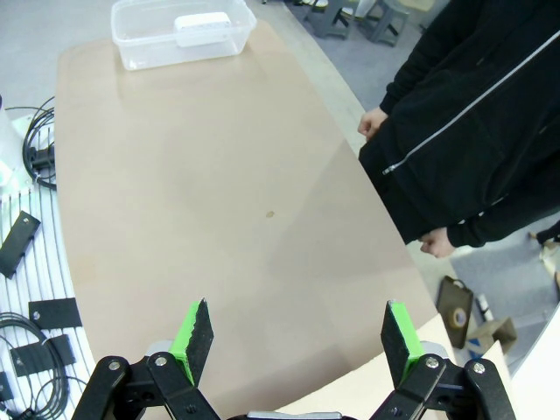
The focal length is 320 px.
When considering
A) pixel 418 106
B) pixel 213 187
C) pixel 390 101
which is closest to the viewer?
pixel 213 187

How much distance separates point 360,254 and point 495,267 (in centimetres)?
187.5

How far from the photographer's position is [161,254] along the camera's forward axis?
0.479m

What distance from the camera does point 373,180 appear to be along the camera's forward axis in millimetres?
784

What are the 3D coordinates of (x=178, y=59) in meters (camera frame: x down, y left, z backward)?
(-0.364, 0.232, -0.639)

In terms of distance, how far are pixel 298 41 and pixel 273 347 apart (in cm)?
233.7

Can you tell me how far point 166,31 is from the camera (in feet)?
2.286

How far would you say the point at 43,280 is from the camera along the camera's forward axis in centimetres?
52.5

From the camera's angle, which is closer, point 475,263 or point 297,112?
point 297,112

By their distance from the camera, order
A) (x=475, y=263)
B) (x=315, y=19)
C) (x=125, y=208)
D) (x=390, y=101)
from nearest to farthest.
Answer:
(x=125, y=208), (x=390, y=101), (x=475, y=263), (x=315, y=19)

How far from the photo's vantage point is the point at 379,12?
2.649 meters

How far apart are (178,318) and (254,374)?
143 mm

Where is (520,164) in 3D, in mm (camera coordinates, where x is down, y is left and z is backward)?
(-102, -464, -481)

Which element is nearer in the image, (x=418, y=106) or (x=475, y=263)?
(x=418, y=106)

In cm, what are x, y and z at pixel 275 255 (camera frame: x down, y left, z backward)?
(6.3, 0.7, -52.8)

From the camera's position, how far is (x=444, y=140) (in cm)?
57.4

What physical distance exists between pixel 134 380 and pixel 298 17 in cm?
292.6

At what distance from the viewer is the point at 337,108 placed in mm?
1983

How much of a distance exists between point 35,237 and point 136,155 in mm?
318

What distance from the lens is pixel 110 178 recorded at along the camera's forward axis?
0.506 metres

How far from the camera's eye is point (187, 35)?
570 millimetres

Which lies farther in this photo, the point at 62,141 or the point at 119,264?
the point at 62,141

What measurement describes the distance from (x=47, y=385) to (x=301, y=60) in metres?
2.288
